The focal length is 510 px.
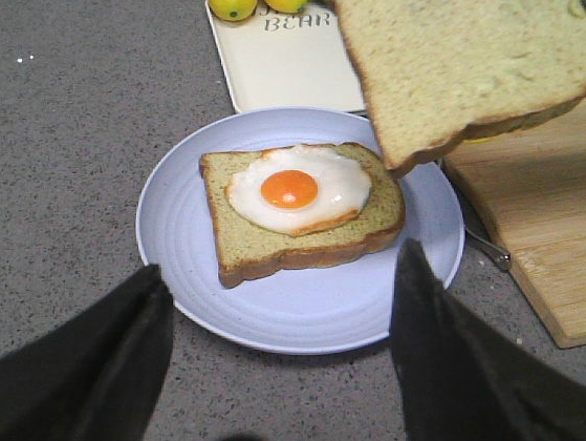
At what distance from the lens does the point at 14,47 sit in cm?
54.2

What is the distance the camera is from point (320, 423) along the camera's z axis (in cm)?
29.4

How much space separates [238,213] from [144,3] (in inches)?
15.53

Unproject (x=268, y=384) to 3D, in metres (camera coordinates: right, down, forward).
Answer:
(-0.014, 0.095, 0.307)

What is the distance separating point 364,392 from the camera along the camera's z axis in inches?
12.06

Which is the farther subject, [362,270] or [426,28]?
[362,270]

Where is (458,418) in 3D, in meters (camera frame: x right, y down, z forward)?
(0.027, 0.032, 0.087)

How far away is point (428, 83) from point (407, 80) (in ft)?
0.035

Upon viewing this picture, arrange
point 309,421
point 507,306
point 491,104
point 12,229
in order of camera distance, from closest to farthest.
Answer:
point 491,104
point 309,421
point 507,306
point 12,229

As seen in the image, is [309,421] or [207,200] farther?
[207,200]

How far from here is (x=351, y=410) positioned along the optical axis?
299 millimetres

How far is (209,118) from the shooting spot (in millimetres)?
472

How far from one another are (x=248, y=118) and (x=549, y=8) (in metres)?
0.240

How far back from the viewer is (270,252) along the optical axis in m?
0.340

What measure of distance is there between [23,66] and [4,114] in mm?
81

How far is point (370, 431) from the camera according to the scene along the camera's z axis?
292 mm

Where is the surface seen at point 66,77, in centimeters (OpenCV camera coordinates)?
(-22.5, -14.3, 50.8)

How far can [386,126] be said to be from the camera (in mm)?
261

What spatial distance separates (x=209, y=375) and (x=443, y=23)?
0.774ft

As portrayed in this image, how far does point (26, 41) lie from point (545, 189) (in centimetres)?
53.4

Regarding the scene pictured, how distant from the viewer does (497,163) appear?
41.4 centimetres

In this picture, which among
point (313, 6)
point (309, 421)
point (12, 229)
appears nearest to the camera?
point (309, 421)

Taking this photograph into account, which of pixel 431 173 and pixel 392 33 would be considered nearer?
pixel 392 33
